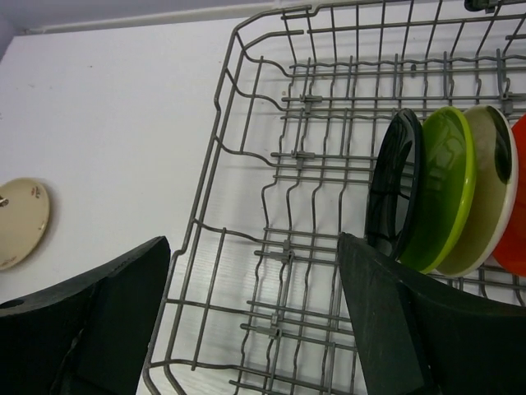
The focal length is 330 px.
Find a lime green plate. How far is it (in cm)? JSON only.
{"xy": [445, 197], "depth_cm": 23.8}
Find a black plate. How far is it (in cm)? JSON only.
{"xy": [393, 191], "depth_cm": 29.3}
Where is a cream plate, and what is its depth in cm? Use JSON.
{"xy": [25, 201], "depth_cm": 52.2}
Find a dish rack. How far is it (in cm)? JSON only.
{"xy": [316, 80], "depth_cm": 45.2}
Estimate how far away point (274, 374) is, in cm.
33.7
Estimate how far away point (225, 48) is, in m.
0.526
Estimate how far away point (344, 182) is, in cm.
38.9
